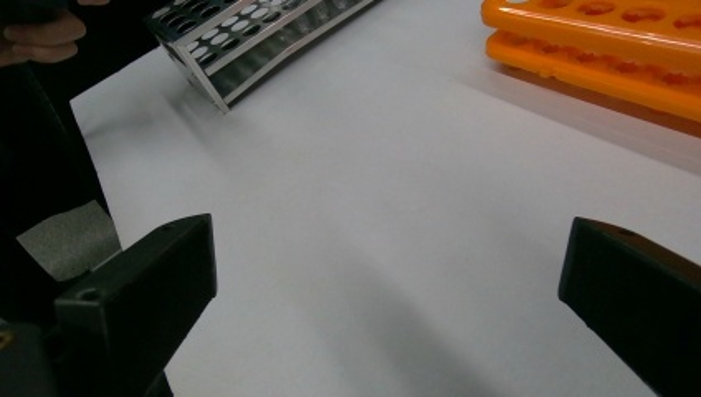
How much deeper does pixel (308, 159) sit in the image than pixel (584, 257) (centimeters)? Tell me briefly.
Approximately 17.4 cm.
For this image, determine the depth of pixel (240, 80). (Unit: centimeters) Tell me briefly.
32.8 cm.
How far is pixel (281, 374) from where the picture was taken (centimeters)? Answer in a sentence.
I'd say 17.0 cm.
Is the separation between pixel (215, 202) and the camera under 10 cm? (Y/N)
N
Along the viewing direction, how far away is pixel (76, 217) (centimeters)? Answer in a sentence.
It's roughly 154.0 cm from the lens.
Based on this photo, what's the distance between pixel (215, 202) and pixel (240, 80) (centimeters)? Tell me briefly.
About 13.0 cm, straight-line.
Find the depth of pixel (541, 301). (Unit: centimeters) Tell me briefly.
Close to 15.5 cm.
